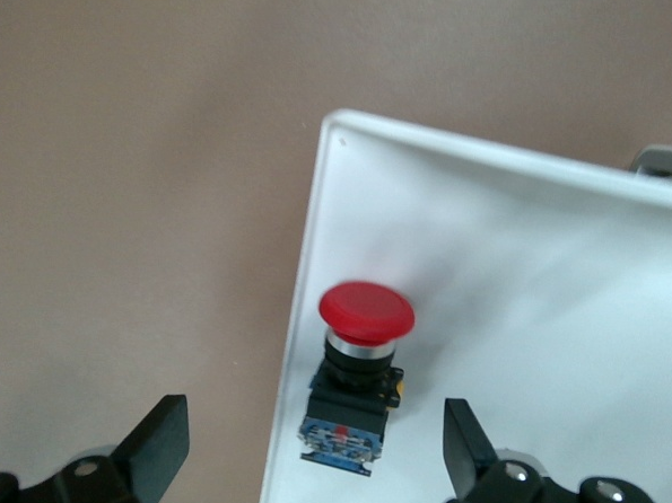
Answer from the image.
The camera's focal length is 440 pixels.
**Verify: pixel 308,126 has smaller depth from the camera than the drawer at 528,316. (Y/N)**
N

**For this image, determine the depth of the button at 363,368. No need to be exact.**
0.18 meters

**how far away is pixel 434,234 from the camera in this shot
No need to be exact.**
0.18 meters

**whether pixel 15,402 is farther from the viewer than pixel 235,314
(Y/N)**
Y

**camera to pixel 88,15 distance pls
No need to be exact.**
0.33 meters

